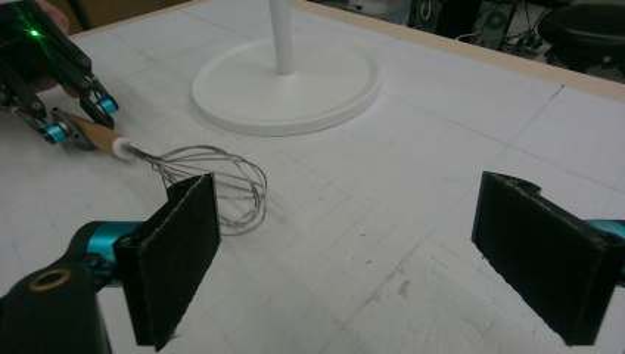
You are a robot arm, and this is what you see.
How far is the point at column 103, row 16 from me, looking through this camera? 1582 millimeters.
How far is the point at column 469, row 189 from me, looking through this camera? 229 millimeters.
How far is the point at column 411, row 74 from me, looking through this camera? 357 millimeters.
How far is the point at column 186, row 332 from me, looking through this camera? 169 millimeters.
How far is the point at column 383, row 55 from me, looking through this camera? 397 millimeters.
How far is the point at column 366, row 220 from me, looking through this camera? 215 millimeters.
